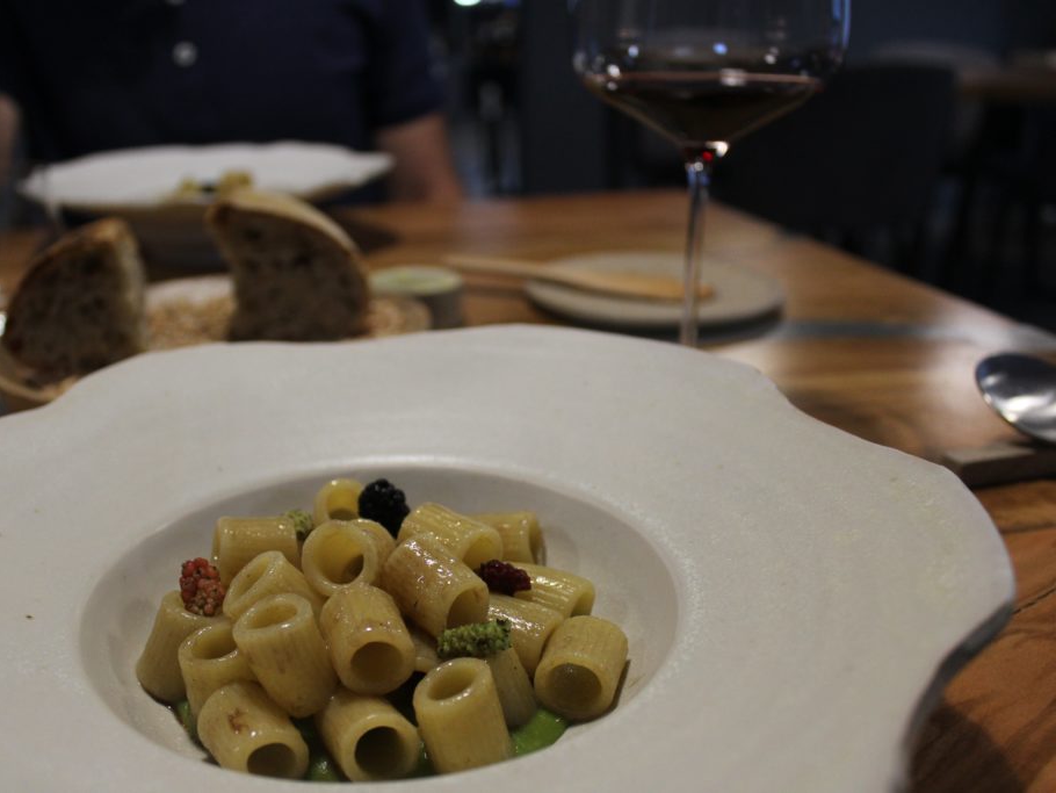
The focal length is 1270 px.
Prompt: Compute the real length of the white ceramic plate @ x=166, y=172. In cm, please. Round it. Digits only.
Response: 23

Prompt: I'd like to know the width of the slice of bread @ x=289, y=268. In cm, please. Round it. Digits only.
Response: 7

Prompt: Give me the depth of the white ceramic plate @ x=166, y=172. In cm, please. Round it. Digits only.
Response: 86

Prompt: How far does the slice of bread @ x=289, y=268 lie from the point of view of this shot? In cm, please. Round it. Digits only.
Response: 62

